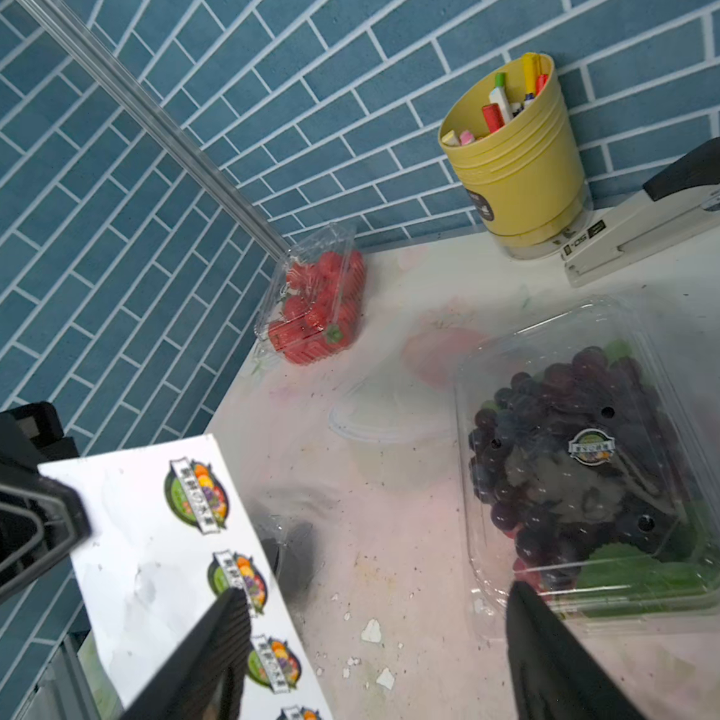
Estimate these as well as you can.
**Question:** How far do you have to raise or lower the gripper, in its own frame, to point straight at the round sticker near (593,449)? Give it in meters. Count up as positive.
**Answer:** -0.069

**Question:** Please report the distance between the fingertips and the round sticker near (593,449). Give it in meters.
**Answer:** 0.209

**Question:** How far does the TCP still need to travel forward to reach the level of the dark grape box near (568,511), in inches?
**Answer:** 4.9

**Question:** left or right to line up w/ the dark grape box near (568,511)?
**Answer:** right

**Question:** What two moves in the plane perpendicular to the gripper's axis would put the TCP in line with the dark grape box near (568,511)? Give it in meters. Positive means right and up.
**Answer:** (0.121, -0.099)

